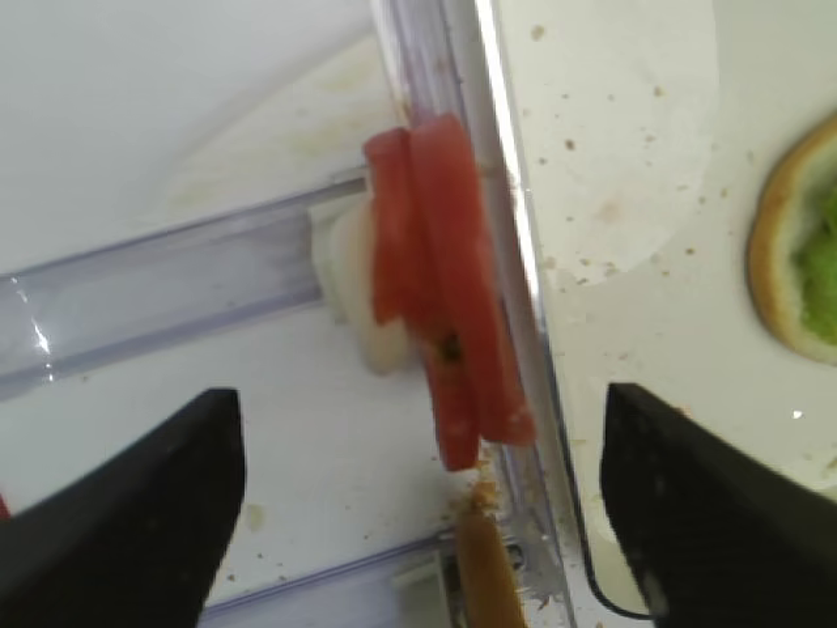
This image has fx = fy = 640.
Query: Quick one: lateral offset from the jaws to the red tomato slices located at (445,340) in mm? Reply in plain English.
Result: Lining my fingers up with the red tomato slices located at (445,340) takes a sideways move of 5 millimeters right.
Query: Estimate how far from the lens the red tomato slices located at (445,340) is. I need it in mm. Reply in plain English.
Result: The red tomato slices located at (445,340) sits 149 millimeters from the camera.
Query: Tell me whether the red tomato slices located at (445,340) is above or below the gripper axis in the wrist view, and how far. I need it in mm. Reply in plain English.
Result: In the wrist camera image, the vertical offset of the red tomato slices located at (445,340) from the gripper's pointing line is 3 millimeters up.
